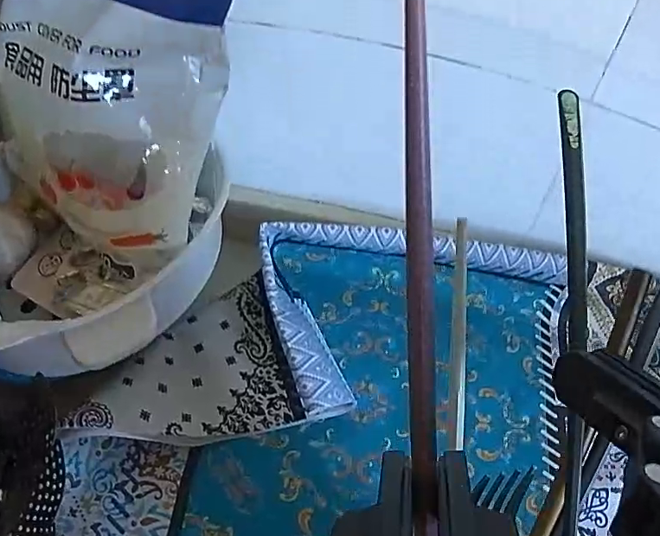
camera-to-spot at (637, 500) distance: 9.0 cm
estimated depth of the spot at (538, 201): 33.7 cm
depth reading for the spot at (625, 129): 28.2 cm
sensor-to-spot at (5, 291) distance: 27.6 cm
